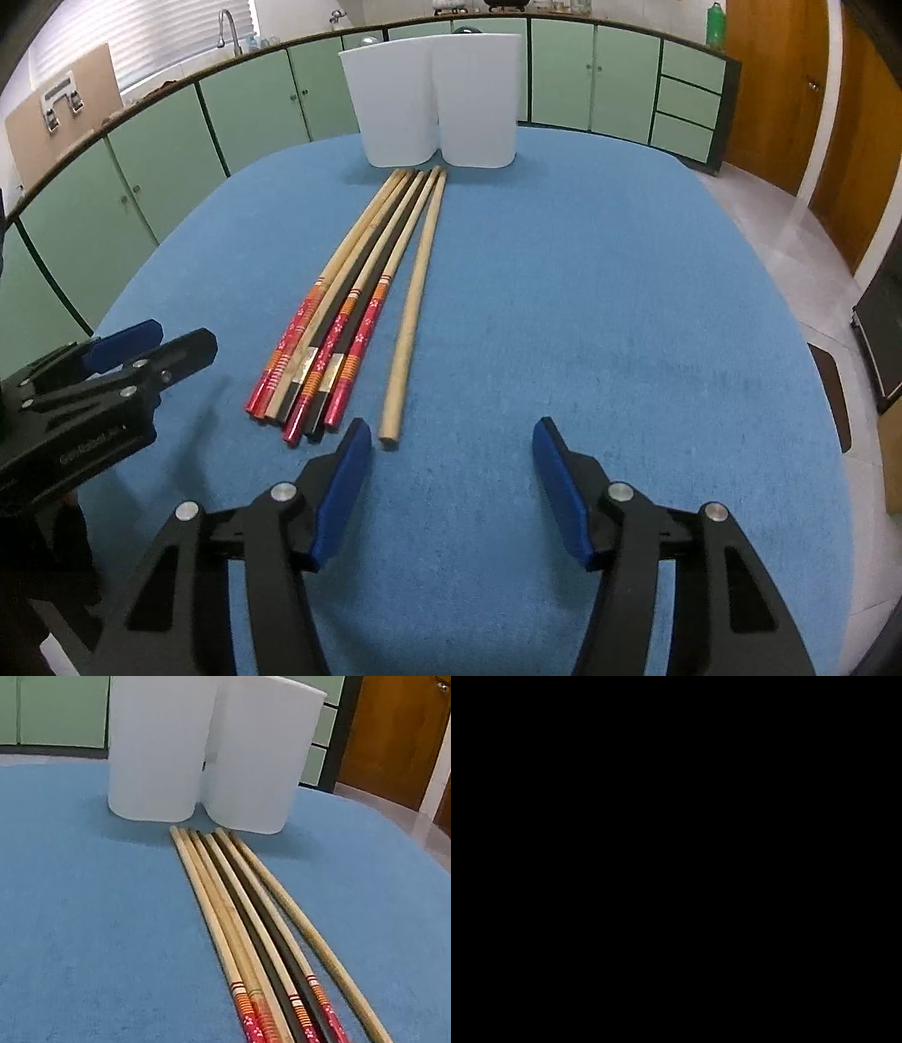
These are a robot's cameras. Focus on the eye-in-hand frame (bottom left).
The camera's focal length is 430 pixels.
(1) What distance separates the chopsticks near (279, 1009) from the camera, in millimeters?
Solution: The chopsticks near (279, 1009) has a depth from the camera of 170 millimeters.
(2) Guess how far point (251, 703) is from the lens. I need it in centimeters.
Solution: From the lens, point (251, 703) is about 27.7 centimeters away.
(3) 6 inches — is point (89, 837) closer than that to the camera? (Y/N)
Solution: N
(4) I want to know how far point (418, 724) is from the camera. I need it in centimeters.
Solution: Relative to the camera, point (418, 724) sits at a depth of 259.5 centimeters.
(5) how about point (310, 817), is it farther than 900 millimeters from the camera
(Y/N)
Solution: N
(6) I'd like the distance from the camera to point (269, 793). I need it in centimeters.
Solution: The camera is separated from point (269, 793) by 31.7 centimeters.
